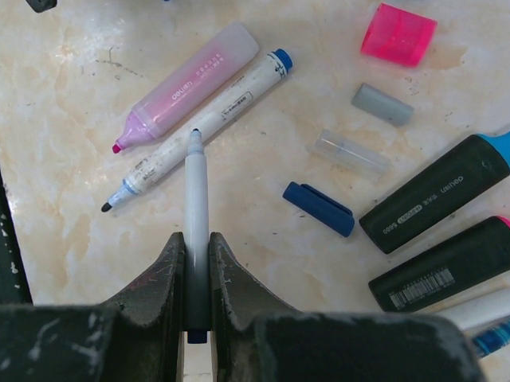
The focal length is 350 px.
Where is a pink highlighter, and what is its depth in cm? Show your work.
Location: (226, 53)
Endpoints: (113, 150), (249, 34)
Apparent size = sqrt((249 - 113)**2 + (150 - 34)**2) = 179 px
True size ~ 10.2 cm
Distance = focal length * true size / apparent size = 350 * 10.2 / 179 = 19.9 cm
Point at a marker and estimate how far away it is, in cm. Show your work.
Location: (271, 69)
Endpoints: (101, 210), (288, 55)
Apparent size = sqrt((288 - 101)**2 + (210 - 55)**2) = 243 px
True size ~ 13.9 cm
Distance = focal length * true size / apparent size = 350 * 13.9 / 243 = 20.0 cm
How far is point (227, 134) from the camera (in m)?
0.205
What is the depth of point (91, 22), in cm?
21.6
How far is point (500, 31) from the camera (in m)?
0.185
